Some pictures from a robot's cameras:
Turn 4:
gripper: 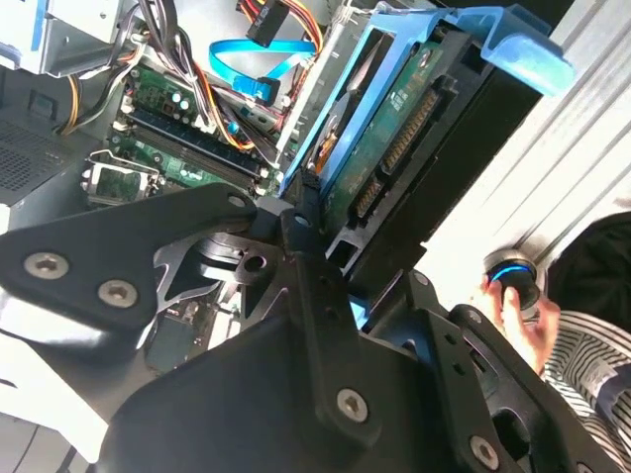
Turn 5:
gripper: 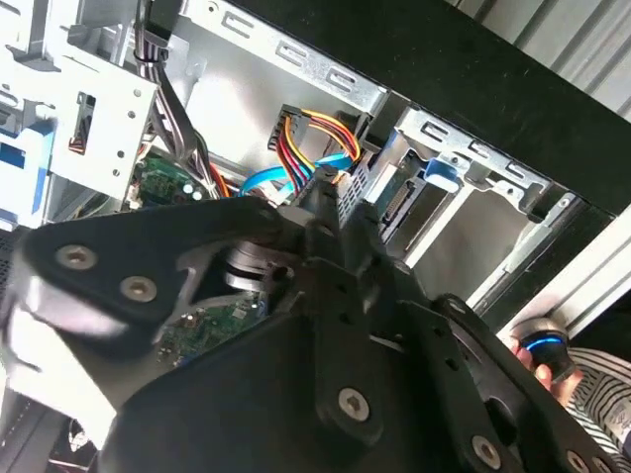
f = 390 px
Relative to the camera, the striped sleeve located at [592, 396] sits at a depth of 745 millimeters.
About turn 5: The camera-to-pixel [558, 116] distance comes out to 162 millimeters.
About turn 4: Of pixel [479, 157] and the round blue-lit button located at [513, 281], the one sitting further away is the round blue-lit button located at [513, 281].
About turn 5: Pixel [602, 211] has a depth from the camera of 187 millimeters.
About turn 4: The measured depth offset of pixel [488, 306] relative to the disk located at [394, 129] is 352 millimeters.
